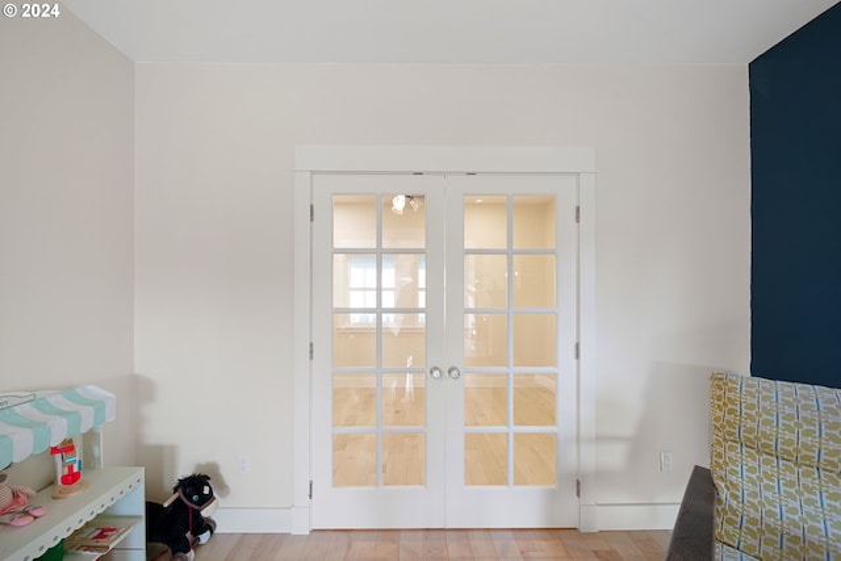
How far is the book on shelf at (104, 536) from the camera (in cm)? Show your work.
Edges: (65, 549), (134, 522)
Actual span ≈ 30.5 cm
Span in pixels = √((134 − 65)² + (549 − 522)²) = 74 px
Focal length ≈ 400 px
Distance from the camera = focal length × actual span ÷ span in pixels = 400 × 30.5 ÷ 74 = 164.9 cm
